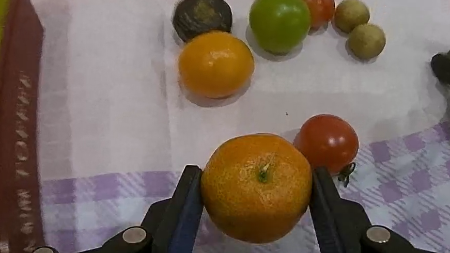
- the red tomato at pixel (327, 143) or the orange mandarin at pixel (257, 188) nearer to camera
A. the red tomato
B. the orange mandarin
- B
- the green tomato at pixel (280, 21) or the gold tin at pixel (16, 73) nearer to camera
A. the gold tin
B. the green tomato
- A
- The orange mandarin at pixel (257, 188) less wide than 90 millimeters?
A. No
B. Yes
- B
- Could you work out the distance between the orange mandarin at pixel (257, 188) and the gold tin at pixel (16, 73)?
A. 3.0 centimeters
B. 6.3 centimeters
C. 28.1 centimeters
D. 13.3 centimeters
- D
